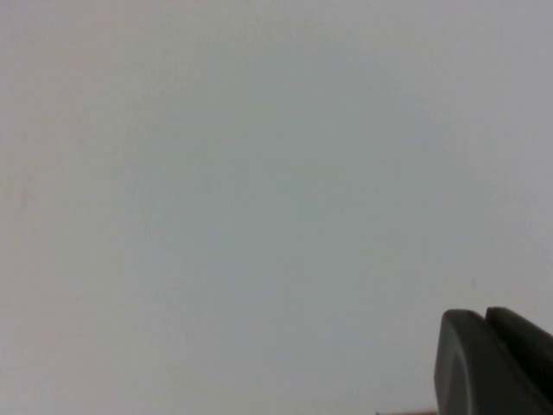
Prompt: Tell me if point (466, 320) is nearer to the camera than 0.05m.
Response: nope

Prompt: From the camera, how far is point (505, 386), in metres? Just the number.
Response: 0.079

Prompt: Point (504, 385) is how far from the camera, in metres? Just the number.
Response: 0.079

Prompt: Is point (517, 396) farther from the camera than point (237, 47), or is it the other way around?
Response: point (237, 47)

